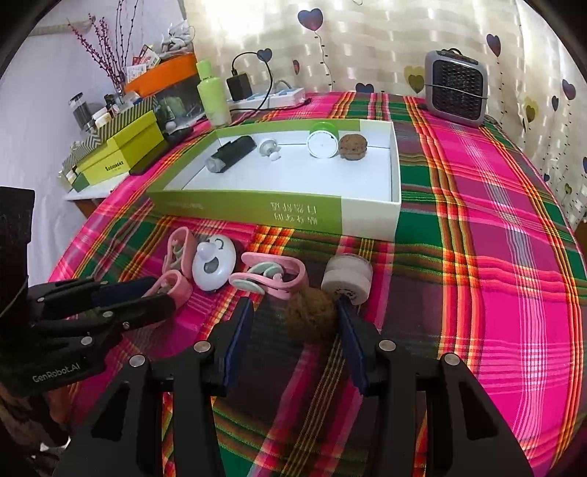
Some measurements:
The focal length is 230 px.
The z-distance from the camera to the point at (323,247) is 6.1 in.
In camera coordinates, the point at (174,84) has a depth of 17.7 in.
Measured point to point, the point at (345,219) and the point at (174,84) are 25.4 in apart.
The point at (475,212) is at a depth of 5.8 in.
